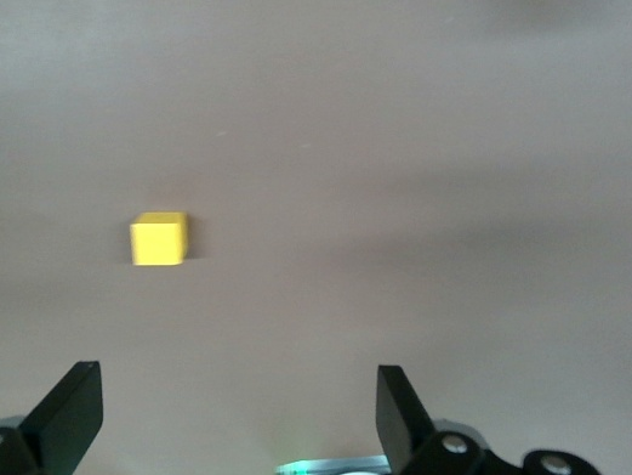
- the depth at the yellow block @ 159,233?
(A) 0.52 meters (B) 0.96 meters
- A
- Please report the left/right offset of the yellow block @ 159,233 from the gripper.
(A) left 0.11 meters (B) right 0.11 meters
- A
